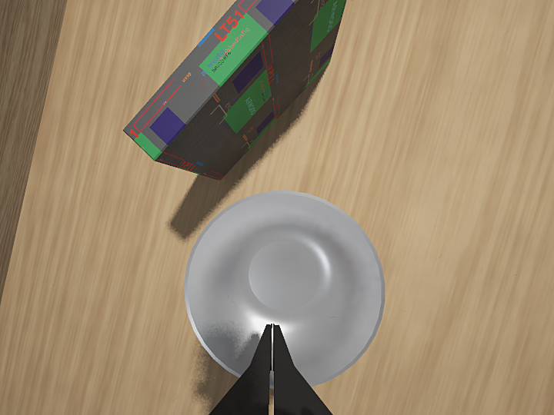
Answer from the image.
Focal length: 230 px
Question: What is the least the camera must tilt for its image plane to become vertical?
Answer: 86°

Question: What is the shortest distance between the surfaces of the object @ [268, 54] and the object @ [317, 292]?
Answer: 1.3 inches

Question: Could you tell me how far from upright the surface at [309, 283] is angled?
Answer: 90°

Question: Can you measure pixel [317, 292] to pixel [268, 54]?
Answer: 8.3 inches

